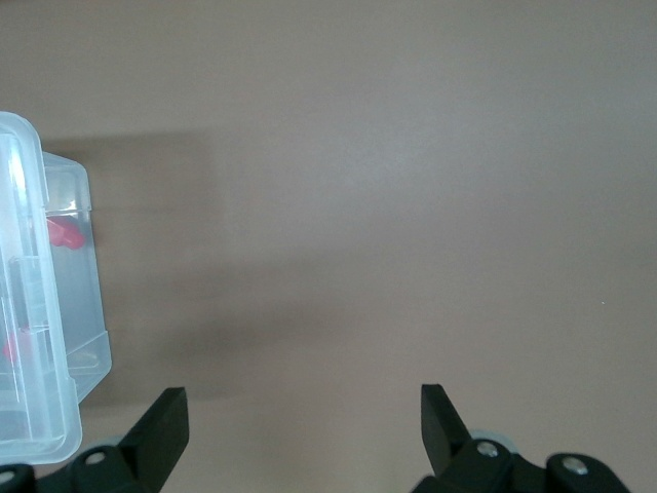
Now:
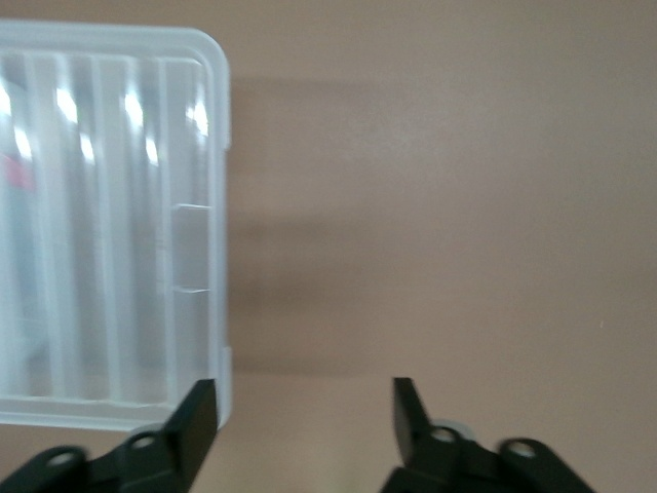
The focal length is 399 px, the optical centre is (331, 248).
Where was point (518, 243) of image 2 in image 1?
[514, 234]
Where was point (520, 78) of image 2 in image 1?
[492, 91]
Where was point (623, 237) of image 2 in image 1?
[606, 216]
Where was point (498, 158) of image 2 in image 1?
[484, 162]
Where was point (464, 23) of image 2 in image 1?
[436, 52]
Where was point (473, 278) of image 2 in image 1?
[479, 271]
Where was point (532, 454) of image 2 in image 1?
on the gripper
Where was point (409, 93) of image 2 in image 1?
[398, 117]
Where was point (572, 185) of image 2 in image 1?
[552, 176]
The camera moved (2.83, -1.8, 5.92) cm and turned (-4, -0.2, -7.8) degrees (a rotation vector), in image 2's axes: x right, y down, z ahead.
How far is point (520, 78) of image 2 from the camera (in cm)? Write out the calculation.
In image 1: (492, 91)
Lens distortion: small
With the camera's turn undone = (492, 91) rotated by (4, 0.2, 7.8) degrees = (521, 82)
Shift in y = 82 − 78 = 4 px, too small to triangulate
Depth by eye ≈ 50.7 cm
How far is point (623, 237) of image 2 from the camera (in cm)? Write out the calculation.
In image 1: (606, 216)
Lens distortion: small
With the camera's turn undone = (606, 216) rotated by (4, 0.2, 7.8) degrees = (613, 226)
Shift in y = 226 − 237 = -11 px
Pixels from centre = 226 − 248 = -22 px
Depth = (focal length × move down − pixels from centre × move ahead) / shift = (399 × (-1.8) − (-22) × 5.92) / (-11) = (-718.2 − (-130.24)) / (-11) = -587.96 / (-11) = 53.5 cm
